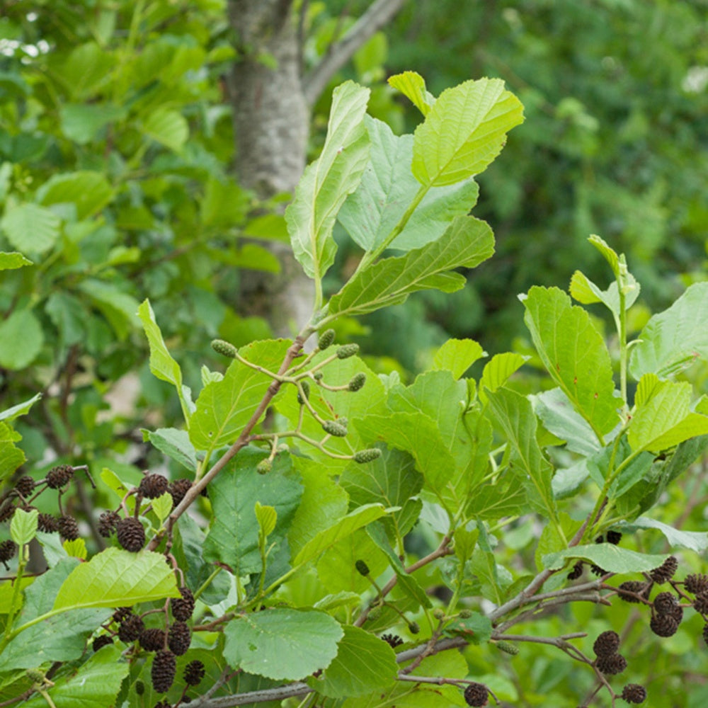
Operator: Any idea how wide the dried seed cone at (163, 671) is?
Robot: 0.9 centimeters
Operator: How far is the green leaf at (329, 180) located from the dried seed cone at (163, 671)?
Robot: 19.9 centimeters
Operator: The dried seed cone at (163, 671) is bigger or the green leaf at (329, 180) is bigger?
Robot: the green leaf
